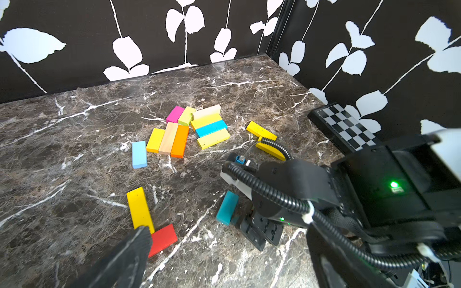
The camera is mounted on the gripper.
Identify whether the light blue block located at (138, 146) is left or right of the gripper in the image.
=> left
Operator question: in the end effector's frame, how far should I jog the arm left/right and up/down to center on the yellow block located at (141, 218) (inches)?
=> left: 6.2in / down: 6.7in
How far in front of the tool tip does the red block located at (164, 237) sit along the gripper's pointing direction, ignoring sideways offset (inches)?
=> 4.8in
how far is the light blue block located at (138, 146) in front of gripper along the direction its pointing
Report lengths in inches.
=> 10.9in
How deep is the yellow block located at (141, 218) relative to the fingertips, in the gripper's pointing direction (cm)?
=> 14.5cm
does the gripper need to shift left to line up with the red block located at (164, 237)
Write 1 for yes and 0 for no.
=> 1
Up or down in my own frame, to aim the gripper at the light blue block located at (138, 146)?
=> down
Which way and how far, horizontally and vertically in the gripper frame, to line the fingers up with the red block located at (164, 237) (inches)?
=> left: 4.4in / down: 7.5in
